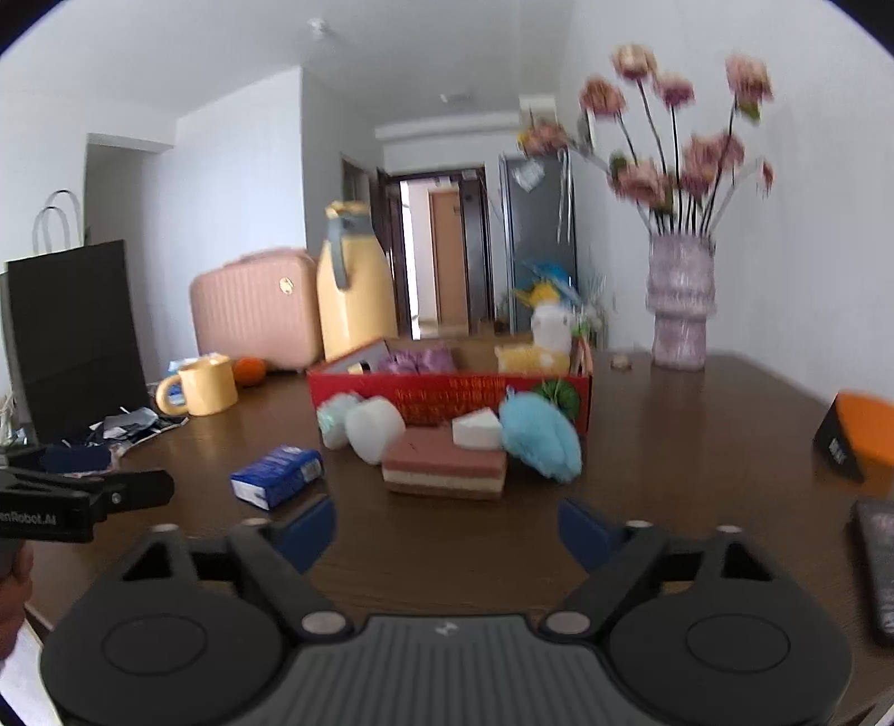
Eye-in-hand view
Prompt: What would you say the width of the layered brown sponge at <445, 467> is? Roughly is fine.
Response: 10 centimetres.

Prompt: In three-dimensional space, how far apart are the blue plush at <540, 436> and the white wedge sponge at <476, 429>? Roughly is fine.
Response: 5 centimetres.

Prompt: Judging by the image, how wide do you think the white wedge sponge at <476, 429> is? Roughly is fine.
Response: 4 centimetres.

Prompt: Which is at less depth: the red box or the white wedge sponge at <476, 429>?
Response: The white wedge sponge.

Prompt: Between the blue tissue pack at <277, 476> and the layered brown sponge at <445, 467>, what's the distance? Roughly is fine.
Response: 14 centimetres.

